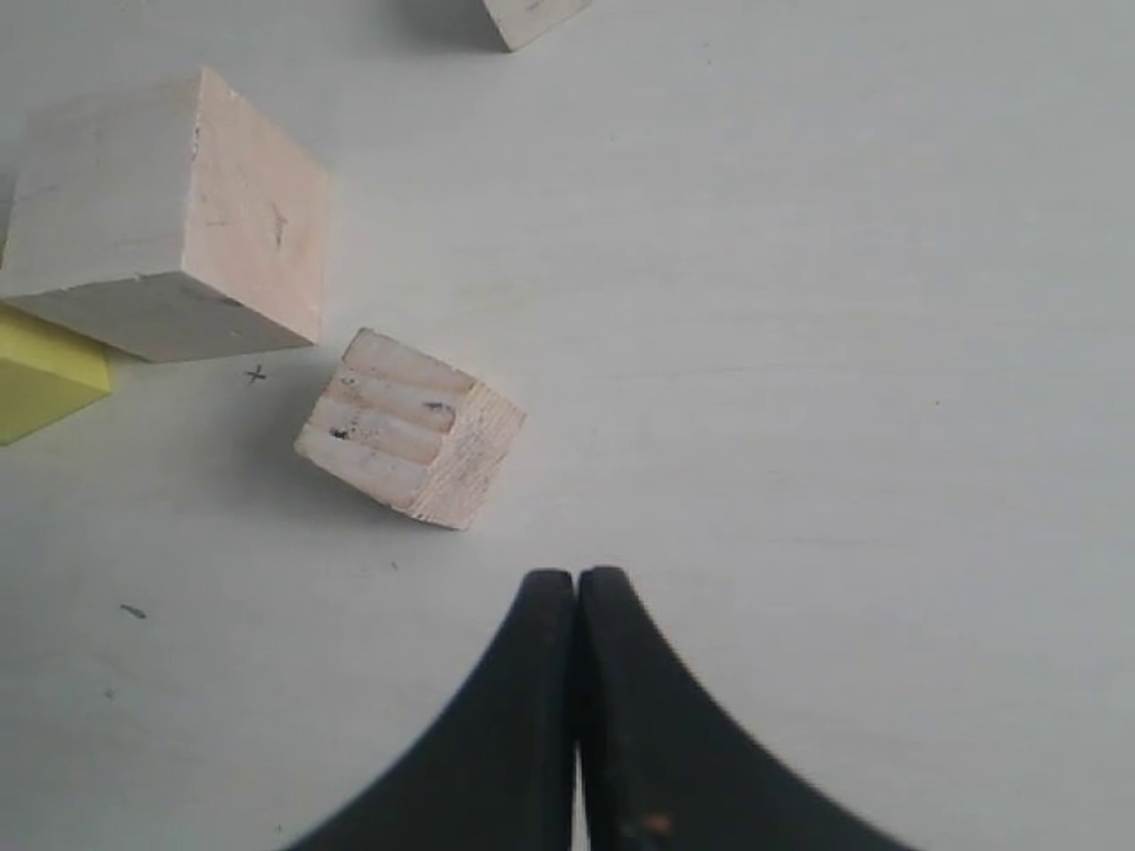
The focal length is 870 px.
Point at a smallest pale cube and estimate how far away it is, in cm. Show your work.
Position in the image: (403, 426)
Opposite edges: (327, 390), (495, 474)
Size in pixels = √((495 - 327)² + (474 - 390)²) = 188 px
Physical size ≈ 6.7 cm
Distance = focal length × physical size / size in pixels = 870 × 6.7 / 188 = 31.0 cm
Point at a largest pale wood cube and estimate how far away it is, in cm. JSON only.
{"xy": [167, 238], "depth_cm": 29.3}
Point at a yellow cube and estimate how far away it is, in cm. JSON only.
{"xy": [54, 371], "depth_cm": 36.4}
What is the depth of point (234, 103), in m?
0.323
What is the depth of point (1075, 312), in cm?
28.0
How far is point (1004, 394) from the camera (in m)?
0.280
